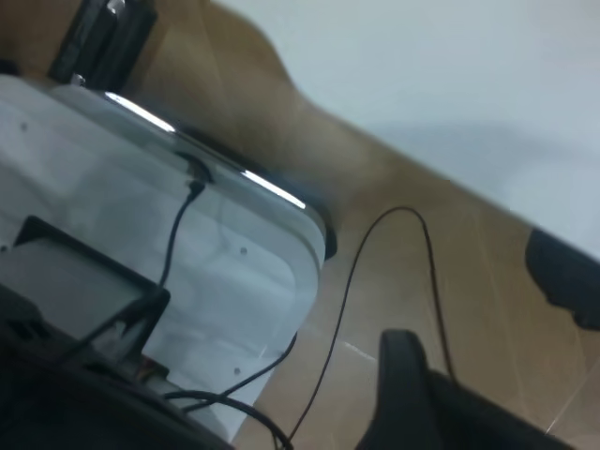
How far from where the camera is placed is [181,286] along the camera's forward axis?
37.6 cm

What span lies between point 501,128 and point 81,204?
26.3cm

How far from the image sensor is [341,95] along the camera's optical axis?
335 millimetres

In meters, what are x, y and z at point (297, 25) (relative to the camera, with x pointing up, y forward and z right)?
(0.117, 0.329, 0.002)

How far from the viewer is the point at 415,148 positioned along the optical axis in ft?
1.11

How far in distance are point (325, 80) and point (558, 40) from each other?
0.13 metres

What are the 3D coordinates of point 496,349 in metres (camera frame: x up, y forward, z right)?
(-0.108, 0.521, 0.183)

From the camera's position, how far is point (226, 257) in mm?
367

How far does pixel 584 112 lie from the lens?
1.060ft

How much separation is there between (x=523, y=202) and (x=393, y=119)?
0.09 m

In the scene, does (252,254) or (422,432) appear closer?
(422,432)

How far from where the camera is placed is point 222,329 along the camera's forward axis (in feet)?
1.24

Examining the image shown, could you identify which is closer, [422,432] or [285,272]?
[422,432]

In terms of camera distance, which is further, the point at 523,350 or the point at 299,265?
the point at 523,350

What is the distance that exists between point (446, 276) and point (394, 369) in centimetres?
42.6

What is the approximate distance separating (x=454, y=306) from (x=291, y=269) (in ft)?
0.70

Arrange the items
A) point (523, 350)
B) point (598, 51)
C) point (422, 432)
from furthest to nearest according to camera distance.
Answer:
point (523, 350) > point (598, 51) > point (422, 432)

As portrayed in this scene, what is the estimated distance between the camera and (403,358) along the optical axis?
108mm

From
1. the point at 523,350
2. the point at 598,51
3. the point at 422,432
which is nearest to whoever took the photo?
the point at 422,432

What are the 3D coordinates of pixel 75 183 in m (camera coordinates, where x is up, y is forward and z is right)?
(0.030, 0.368, -0.141)

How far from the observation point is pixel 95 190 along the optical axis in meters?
0.37

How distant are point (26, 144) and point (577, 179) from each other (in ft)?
1.10

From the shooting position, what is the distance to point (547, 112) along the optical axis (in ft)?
1.07
